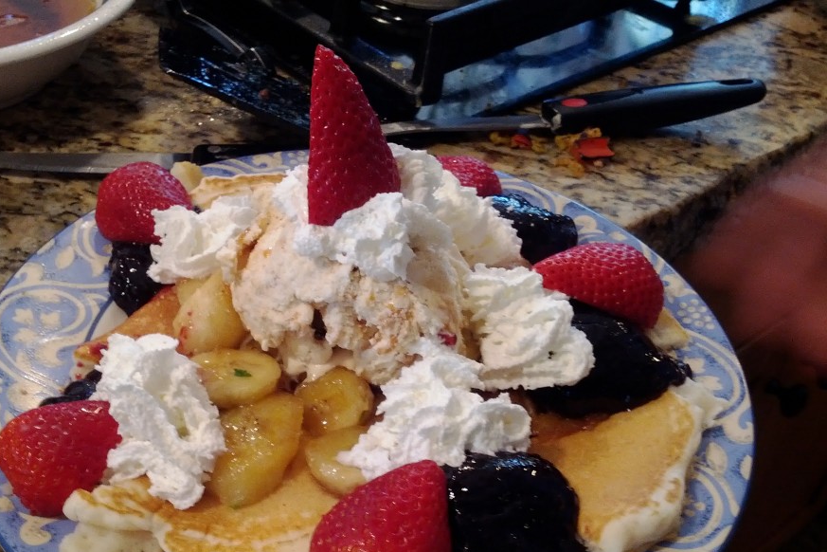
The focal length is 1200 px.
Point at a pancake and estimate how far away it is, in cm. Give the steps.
Location: (291, 514)
Edge pixels: (67, 509), (693, 455)
Span in the image = √((693 - 67)² + (509 - 455)²) = 628 px
Physical span ≈ 20.4 cm
Depth = focal length · physical span / span in the image = 1200 · 20.4 / 628 = 39.0 cm
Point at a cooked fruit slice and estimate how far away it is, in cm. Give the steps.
Location: (257, 449)
Edge pixels: (224, 504), (288, 394)
Span in the image = √((288 - 224)² + (504 - 394)²) = 127 px
Physical span ≈ 4.3 cm
Depth = focal length · physical span / span in the image = 1200 · 4.3 / 127 = 40.6 cm
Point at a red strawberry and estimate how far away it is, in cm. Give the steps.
Location: (343, 145)
Edge pixels: (332, 51), (349, 209)
Span in the image = √((349 - 332)² + (209 - 51)²) = 159 px
Physical span ≈ 5.3 cm
Depth = focal length · physical span / span in the image = 1200 · 5.3 / 159 = 40.0 cm
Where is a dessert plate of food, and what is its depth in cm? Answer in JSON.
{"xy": [350, 425], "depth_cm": 41.8}
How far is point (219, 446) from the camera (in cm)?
39.9
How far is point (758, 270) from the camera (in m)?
0.60
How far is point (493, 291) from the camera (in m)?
0.44
